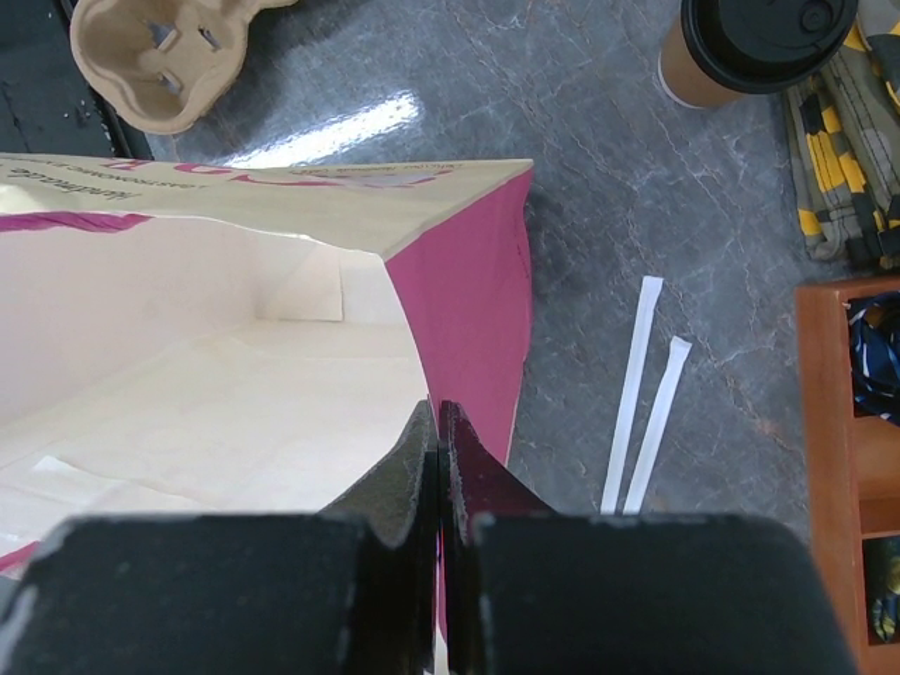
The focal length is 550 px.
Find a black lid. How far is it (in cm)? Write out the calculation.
Location: (754, 45)
Edges: (688, 47), (838, 47)
Size in the image = 838 - 688 = 150 px
Actual size ~ 7.7 cm
Depth = focal length * actual size / size in the image = 550 * 7.7 / 150 = 28.2 cm
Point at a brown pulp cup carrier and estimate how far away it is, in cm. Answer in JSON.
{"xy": [161, 59], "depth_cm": 39.5}
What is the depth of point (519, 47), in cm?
38.6
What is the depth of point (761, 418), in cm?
41.5
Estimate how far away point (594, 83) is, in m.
0.387
